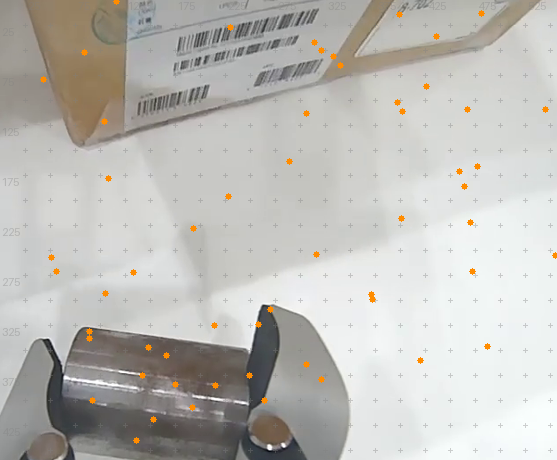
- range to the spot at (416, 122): 10.0 inches
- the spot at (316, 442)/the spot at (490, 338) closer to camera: the spot at (316, 442)
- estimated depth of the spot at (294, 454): 3.1 inches
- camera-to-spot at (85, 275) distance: 7.0 inches
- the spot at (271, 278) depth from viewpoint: 8.0 inches
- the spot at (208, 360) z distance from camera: 4.3 inches
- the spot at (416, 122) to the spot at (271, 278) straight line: 4.6 inches
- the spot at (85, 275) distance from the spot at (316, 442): 5.2 inches
